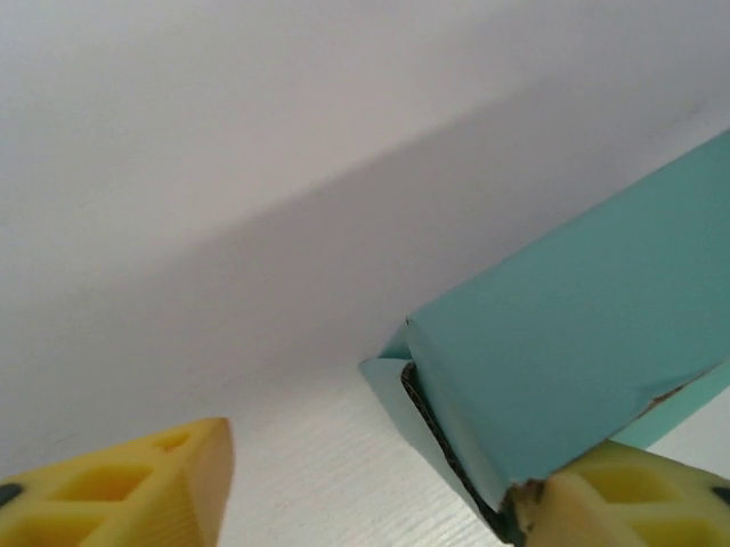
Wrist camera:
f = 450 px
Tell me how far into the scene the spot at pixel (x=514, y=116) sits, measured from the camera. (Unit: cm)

Around 21.6 cm

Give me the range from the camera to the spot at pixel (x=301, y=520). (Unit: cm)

Around 17.7 cm

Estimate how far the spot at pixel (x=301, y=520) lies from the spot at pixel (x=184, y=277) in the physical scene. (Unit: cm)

Around 11.0 cm

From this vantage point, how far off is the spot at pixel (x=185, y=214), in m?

Around 0.194 m

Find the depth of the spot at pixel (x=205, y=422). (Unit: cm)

Around 8.7 cm

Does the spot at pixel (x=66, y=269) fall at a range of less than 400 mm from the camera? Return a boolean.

True

